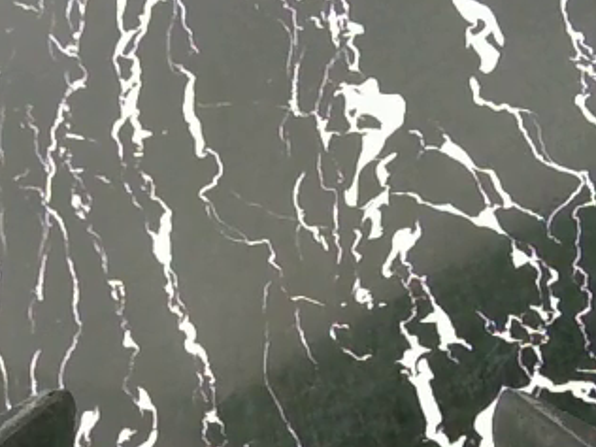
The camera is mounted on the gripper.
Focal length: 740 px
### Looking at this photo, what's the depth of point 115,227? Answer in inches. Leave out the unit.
15.8

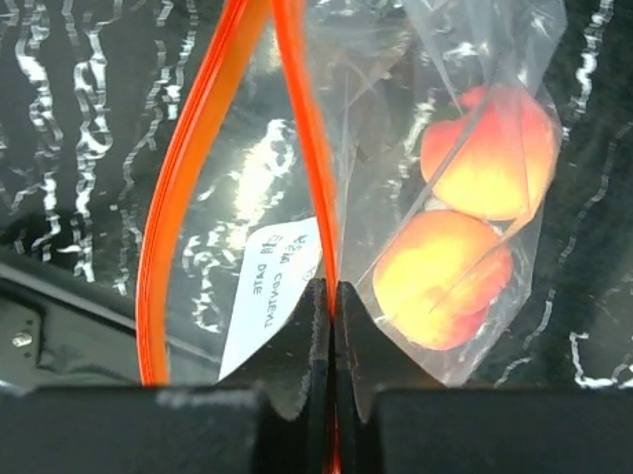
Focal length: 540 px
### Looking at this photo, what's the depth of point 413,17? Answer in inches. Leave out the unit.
13.7

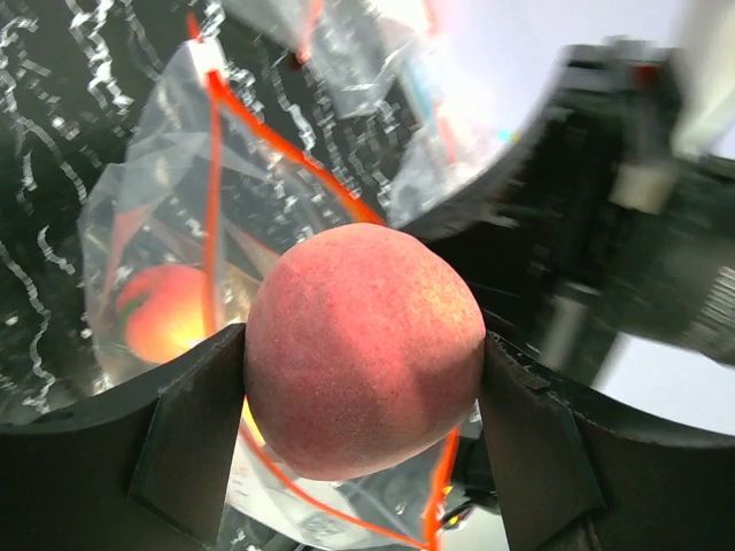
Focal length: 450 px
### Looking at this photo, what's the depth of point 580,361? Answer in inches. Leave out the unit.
5.2

